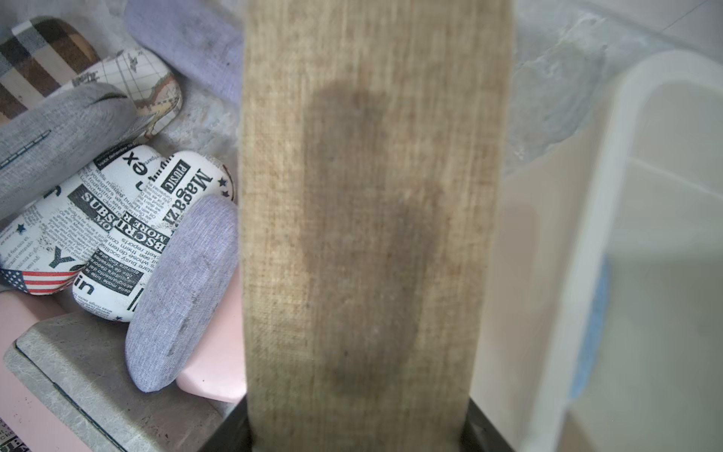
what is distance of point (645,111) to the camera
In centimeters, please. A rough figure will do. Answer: 12 centimeters
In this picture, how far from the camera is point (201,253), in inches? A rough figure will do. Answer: 8 inches
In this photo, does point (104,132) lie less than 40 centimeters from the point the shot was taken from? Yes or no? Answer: yes
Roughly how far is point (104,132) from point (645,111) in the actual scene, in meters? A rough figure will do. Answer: 0.34 meters
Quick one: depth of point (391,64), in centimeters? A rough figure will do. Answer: 6 centimeters
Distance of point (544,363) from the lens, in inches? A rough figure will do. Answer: 4 inches
